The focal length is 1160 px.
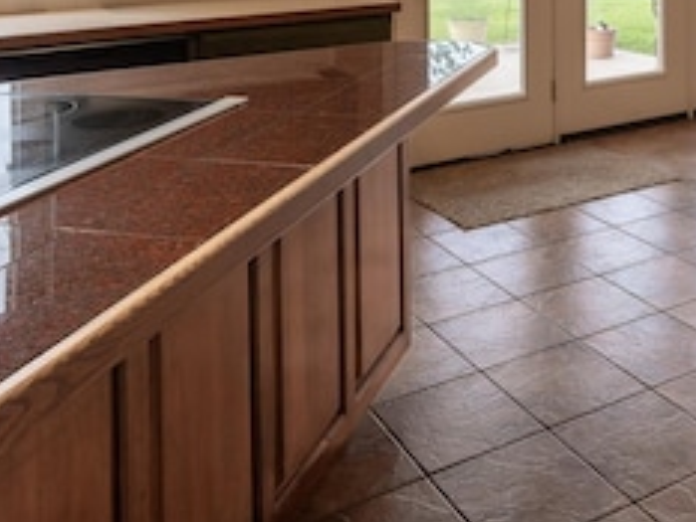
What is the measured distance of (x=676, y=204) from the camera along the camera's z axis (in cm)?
481

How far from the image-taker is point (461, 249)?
437cm

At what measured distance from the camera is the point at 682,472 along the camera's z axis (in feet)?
8.30

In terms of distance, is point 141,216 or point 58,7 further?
point 58,7

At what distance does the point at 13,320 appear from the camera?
3.84ft

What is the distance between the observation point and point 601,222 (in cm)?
462

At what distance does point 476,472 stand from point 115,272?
4.88 feet

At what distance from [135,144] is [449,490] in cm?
106

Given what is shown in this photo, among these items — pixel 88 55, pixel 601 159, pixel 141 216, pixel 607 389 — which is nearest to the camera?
pixel 141 216

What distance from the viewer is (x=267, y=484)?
219cm

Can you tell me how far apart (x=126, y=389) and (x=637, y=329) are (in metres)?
2.12

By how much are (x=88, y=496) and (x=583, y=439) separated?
147 centimetres

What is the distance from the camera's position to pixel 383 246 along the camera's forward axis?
2.85 m

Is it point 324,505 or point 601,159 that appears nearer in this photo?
point 324,505

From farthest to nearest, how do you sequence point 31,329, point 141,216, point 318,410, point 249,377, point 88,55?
point 88,55
point 318,410
point 249,377
point 141,216
point 31,329

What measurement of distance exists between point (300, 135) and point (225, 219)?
0.56 meters

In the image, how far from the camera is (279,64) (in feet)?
9.56

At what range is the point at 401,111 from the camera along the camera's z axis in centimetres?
225

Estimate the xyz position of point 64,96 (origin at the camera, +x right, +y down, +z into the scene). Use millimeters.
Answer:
(-570, -340, 2496)

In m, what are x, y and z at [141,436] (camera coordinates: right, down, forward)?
(-0.28, 0.24, 1.68)

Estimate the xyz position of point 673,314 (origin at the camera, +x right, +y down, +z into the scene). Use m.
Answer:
(1.01, 0.17, 3.52)

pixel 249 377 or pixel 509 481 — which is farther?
pixel 509 481

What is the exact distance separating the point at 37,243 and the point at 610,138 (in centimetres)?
509
